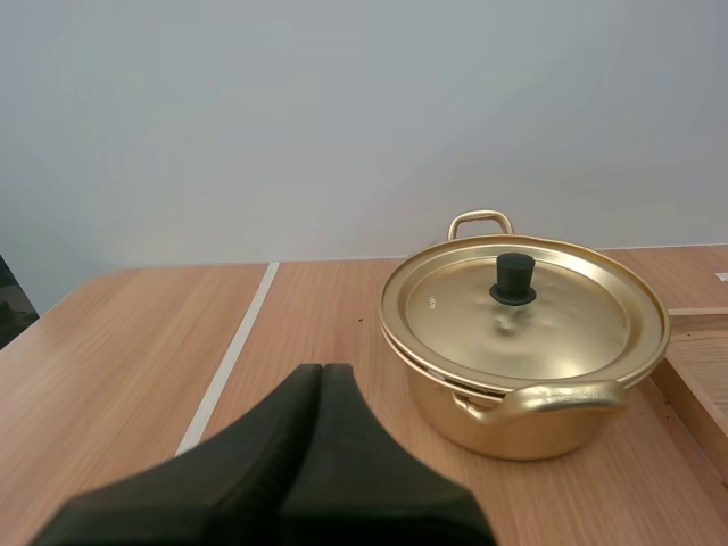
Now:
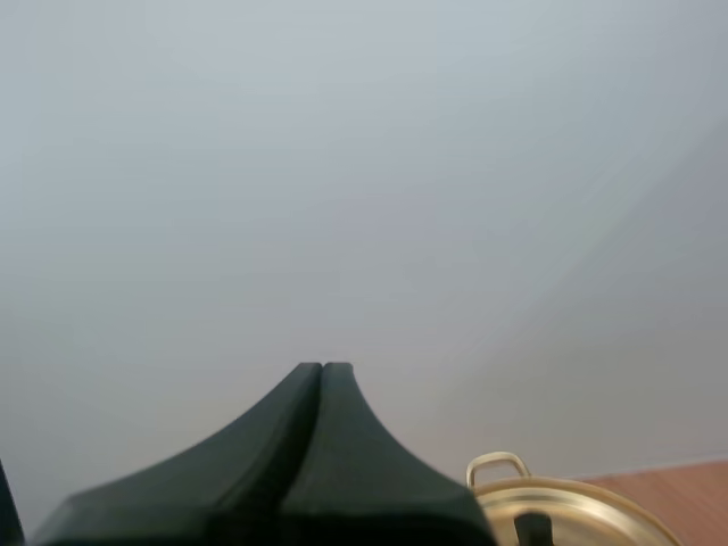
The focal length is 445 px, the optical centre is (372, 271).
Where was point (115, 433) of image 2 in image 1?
[81, 190]
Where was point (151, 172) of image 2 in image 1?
out of view
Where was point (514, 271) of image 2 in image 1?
[540, 26]
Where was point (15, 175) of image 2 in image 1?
out of view
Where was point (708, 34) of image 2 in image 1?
out of view
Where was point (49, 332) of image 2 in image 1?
out of view
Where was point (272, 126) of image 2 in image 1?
out of view
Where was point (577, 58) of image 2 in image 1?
out of view
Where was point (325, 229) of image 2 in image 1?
out of view
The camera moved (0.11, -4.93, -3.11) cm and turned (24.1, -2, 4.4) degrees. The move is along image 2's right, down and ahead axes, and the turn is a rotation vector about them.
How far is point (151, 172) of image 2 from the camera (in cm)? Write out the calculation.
Match in image 1: out of view, so can't triangulate
Depth by eye ≈ 45.4 cm
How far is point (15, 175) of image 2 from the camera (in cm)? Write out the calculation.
Match in image 1: out of view, so can't triangulate
Depth by eye ≈ 46.2 cm
